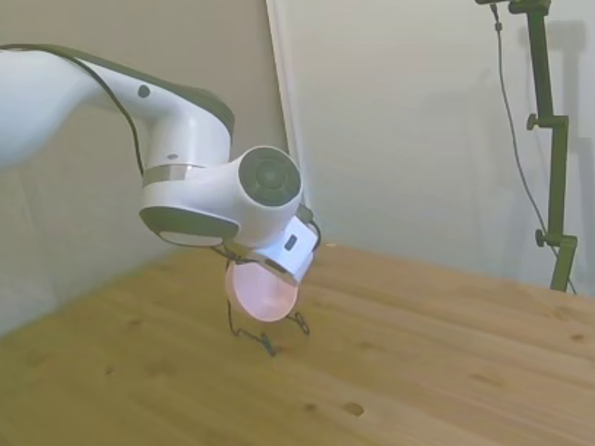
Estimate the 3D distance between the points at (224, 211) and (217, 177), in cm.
3.8
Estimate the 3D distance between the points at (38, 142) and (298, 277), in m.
0.381
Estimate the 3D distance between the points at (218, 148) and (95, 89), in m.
0.148
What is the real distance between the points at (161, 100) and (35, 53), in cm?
14.0
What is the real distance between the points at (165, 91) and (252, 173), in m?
0.139
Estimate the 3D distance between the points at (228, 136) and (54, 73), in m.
0.214
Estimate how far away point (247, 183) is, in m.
0.598
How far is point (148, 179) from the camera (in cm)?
63.0
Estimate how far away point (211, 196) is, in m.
0.608
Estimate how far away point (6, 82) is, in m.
0.468
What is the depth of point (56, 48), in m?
0.544
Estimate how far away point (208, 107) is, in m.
0.663
